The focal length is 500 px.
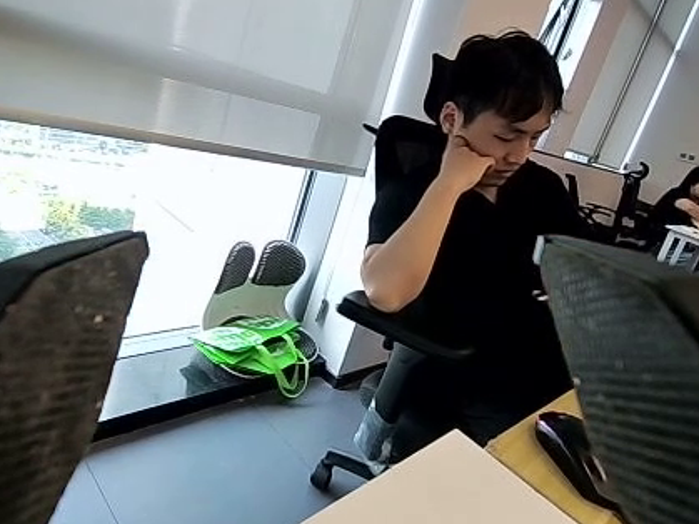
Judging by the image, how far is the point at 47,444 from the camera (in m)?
0.069

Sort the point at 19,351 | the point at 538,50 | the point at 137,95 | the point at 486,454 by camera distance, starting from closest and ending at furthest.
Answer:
the point at 19,351
the point at 486,454
the point at 538,50
the point at 137,95

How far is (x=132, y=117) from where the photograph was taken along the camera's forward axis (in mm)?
1109

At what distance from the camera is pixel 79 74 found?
99.1 cm

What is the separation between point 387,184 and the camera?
101.9 centimetres

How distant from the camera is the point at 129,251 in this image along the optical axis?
8.8cm

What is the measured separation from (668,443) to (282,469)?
54.71 inches

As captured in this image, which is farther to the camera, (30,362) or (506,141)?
(506,141)

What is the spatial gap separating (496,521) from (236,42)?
114.6cm

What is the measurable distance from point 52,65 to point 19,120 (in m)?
0.126

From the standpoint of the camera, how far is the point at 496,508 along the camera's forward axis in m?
0.399

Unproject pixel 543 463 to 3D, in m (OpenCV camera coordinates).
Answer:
(0.180, 0.186, 0.485)

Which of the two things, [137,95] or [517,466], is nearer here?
[517,466]

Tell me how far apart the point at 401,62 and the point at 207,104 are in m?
0.601

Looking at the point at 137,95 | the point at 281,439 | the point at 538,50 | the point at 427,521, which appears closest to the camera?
the point at 427,521

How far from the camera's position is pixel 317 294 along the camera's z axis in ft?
5.872

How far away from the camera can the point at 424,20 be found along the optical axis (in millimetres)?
1414

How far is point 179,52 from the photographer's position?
1.108m

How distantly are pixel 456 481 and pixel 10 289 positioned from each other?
41.1 cm

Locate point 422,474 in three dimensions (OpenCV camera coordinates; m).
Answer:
(0.058, 0.167, 0.410)

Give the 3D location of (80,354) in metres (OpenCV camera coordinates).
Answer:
(-0.040, 0.014, 0.075)

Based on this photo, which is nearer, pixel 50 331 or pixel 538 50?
pixel 50 331

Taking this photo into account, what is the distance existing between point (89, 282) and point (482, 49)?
3.115 ft
